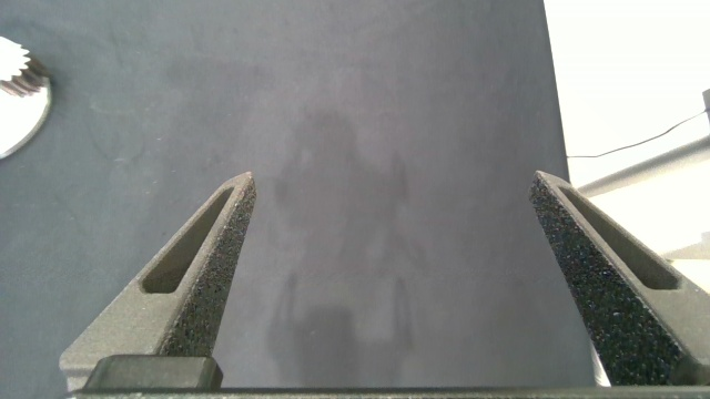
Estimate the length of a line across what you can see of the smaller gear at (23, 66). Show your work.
Real size ≈ 4.2 cm
Edge pixels: (23, 49), (23, 95)
Size in the image = 95 - 49 = 46 px
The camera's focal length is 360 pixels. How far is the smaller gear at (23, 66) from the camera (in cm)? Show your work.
Depth = focal length · real size / size in the image = 360 · 4.2 / 46 = 32.9 cm
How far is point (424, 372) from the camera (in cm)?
33.8
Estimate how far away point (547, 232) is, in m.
0.12
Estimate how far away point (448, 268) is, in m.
0.36
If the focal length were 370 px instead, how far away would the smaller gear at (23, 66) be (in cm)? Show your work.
Depth = focal length · real size / size in the image = 370 · 4.2 / 46 = 33.8 cm
